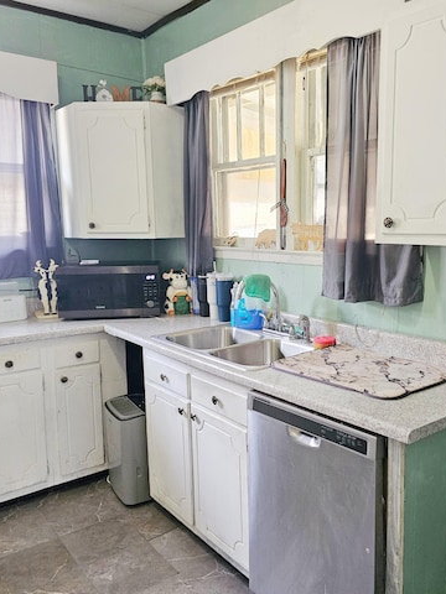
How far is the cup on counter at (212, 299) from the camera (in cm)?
298.2
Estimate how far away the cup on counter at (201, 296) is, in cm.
315.6
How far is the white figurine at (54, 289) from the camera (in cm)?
316.8
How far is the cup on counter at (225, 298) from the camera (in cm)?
294.7
